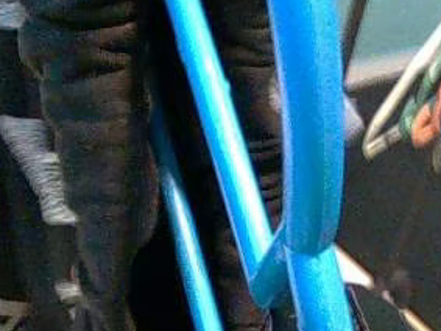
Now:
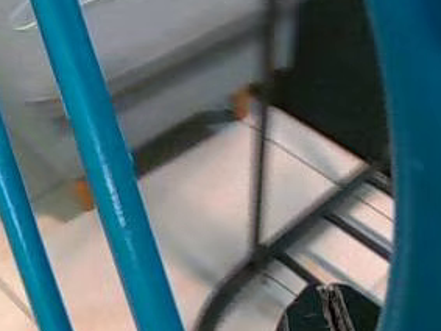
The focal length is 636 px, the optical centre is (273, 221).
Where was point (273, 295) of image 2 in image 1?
out of view
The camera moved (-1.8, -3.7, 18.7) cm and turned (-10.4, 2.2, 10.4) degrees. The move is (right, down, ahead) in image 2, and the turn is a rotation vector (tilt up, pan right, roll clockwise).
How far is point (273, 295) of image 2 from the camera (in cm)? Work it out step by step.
In image 1: out of view, so can't triangulate
Estimated depth ≈ 98.1 cm
